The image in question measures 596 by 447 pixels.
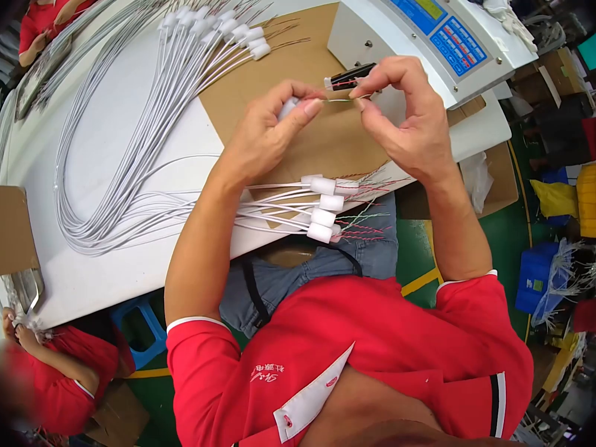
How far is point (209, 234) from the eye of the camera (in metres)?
0.261

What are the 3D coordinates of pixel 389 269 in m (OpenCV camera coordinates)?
(0.218, 0.109, 0.508)

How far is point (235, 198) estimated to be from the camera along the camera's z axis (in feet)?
0.848

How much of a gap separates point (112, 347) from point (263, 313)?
77.6 cm

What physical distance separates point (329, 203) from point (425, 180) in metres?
0.142

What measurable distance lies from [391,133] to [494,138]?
0.445 m

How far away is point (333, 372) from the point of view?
199 millimetres

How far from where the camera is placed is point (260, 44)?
31.4 cm

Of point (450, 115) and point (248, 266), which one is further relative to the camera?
point (248, 266)

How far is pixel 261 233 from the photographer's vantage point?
0.351 m

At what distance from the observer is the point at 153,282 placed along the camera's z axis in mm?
345

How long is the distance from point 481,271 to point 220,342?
38.7 centimetres

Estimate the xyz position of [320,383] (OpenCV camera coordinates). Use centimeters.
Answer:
(2.2, 15.8, 18.5)

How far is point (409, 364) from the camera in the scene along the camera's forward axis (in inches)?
7.01

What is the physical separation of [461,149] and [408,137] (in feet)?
0.997

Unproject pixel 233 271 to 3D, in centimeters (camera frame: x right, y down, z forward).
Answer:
(-14.6, 10.9, 50.1)

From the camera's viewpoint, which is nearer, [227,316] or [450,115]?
[450,115]

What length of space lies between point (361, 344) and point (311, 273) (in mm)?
268

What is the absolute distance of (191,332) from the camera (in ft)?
0.843

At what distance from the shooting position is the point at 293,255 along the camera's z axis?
0.638m
